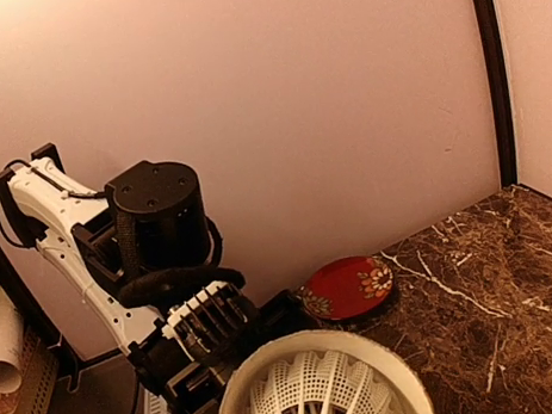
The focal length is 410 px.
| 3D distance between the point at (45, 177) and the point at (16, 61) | 25.9 centimetres |
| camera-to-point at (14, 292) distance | 62.7 centimetres |
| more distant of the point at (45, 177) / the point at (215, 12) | the point at (215, 12) |
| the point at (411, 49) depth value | 68.3 centimetres |
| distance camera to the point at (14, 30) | 49.9 centimetres |
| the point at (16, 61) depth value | 51.6 centimetres |
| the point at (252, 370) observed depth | 11.7 centimetres |
